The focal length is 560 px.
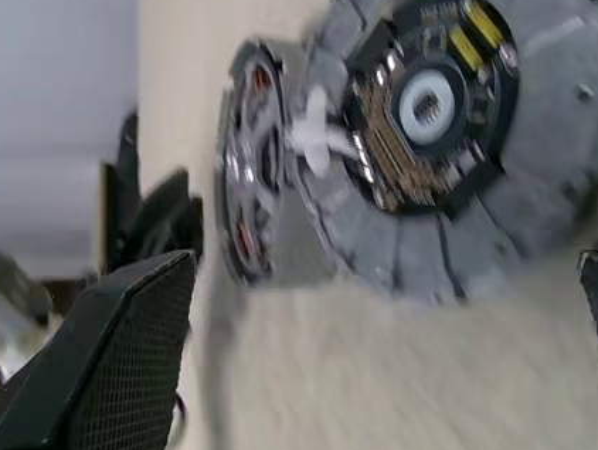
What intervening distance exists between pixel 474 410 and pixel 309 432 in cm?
9.9

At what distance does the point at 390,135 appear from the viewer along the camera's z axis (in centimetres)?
13.1

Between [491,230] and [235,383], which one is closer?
[491,230]

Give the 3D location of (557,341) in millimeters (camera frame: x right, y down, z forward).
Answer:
(49, 22, 104)

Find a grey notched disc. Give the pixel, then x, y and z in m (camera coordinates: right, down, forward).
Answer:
(466, 95), at (0.034, -0.026, 0.112)

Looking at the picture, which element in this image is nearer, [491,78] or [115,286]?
[115,286]

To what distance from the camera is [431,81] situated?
12.0cm

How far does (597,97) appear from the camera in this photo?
93 mm

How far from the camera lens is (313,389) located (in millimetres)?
208

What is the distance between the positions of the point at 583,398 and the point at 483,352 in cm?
2.5

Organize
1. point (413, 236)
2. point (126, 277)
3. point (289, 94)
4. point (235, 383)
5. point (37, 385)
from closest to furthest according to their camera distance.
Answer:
point (37, 385)
point (126, 277)
point (413, 236)
point (289, 94)
point (235, 383)

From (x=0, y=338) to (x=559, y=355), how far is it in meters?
0.29

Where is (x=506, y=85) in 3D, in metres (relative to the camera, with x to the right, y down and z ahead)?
(0.040, -0.027, 0.105)

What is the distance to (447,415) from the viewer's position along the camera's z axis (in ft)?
0.45

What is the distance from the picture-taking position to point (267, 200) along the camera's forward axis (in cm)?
18.7

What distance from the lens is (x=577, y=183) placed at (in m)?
0.10

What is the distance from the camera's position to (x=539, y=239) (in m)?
0.10

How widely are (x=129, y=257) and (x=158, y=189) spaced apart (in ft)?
0.14
